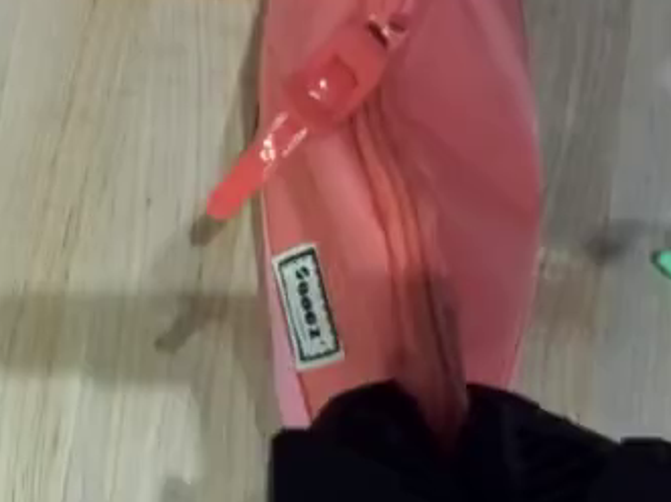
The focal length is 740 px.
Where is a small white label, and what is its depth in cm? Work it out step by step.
Position in the image: (307, 308)
Endpoints: (292, 250), (321, 365)
Size in pixels = sqrt((321 - 292)^2 + (365 - 250)^2) = 119 px
Physical size ≈ 3.3 cm
Depth = focal length * physical size / size in pixels = 740 * 3.3 / 119 = 20.5 cm
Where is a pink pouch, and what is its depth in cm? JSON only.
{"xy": [392, 156], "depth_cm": 18.7}
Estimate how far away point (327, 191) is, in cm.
19.2
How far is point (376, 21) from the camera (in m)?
0.186
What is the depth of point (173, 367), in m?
0.263
